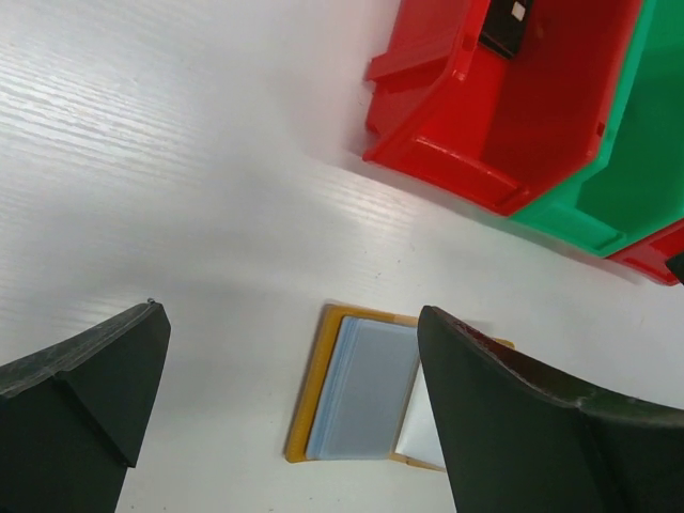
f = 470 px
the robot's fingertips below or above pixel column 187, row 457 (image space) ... above
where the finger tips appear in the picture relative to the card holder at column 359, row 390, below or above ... above
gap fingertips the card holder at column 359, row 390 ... 7 in
